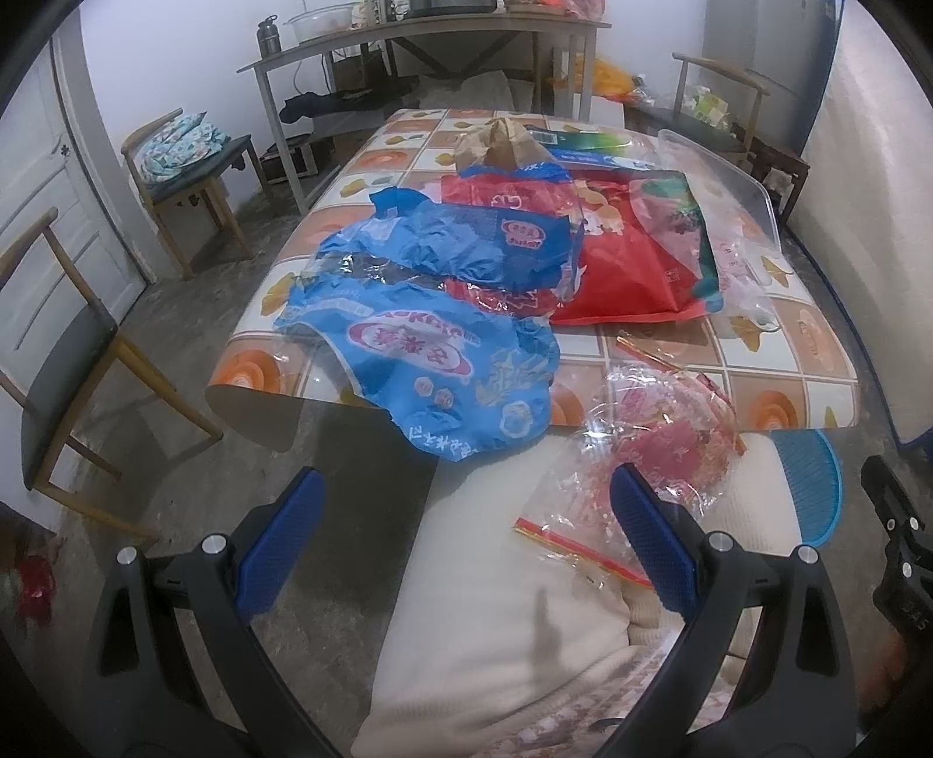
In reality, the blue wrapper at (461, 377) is 9.2 centimeters wide.
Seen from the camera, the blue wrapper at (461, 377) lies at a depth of 22.3 centimeters.
